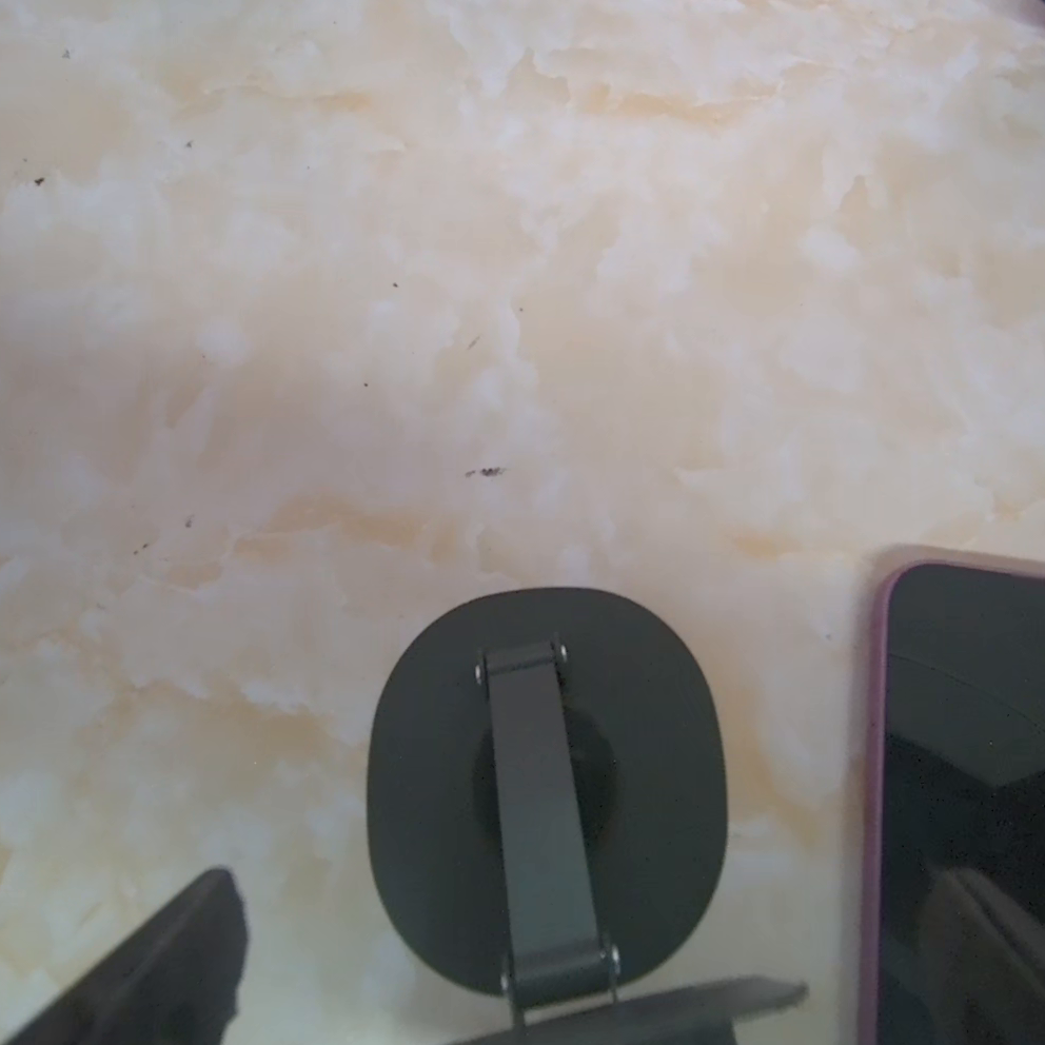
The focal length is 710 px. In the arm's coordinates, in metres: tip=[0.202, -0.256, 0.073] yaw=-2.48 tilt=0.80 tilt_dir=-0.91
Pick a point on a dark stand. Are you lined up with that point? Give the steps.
Dark stand: pixel (545, 786)
Going straight down, the gripper lands at: (574, 881)
Gap right in the picture: about -0.006 m
Gap up in the picture: about 0.016 m
Picture right, in the arm's axes = (cos(yaw), sin(yaw)) = (cos(-2.48), sin(-2.48)) = (-0.789, -0.614)
Picture up, in the arm's axes = (-sin(yaw), cos(yaw)) = (0.614, -0.789)
Move = gap right * picture right + gap up * picture up = -0.006 * (-0.789, -0.614) + 0.016 * (0.614, -0.789) = (0.015, -0.009) m
Goal = tip + move = (0.202, -0.256) + (0.015, -0.009) = (0.217, -0.265) m
Distance to move = sqrt(0.015^2 + (-0.009)^2) = 0.017 m
Lined up (within 0.02 m)? 0.017 < 0.02, so yes
